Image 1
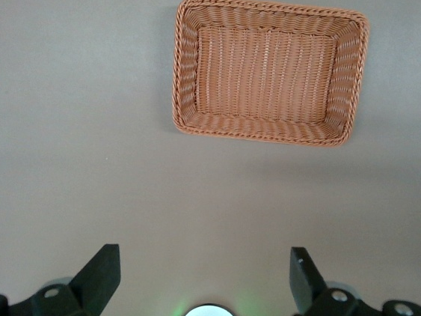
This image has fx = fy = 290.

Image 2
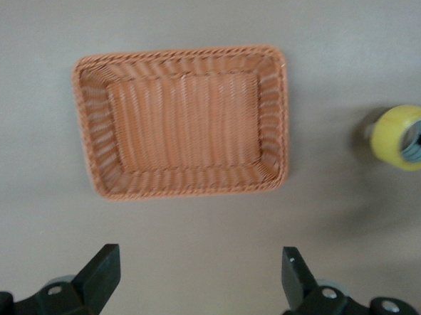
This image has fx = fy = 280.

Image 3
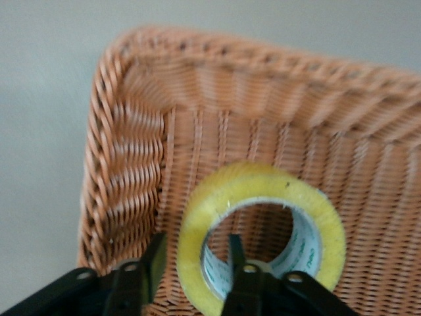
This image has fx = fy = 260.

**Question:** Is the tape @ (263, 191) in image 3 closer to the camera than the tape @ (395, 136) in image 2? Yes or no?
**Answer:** yes

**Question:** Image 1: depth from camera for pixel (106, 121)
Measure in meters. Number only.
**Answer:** 0.630

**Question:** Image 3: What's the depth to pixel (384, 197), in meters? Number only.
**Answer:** 0.218

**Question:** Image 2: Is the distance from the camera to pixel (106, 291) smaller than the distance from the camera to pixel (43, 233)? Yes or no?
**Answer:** yes

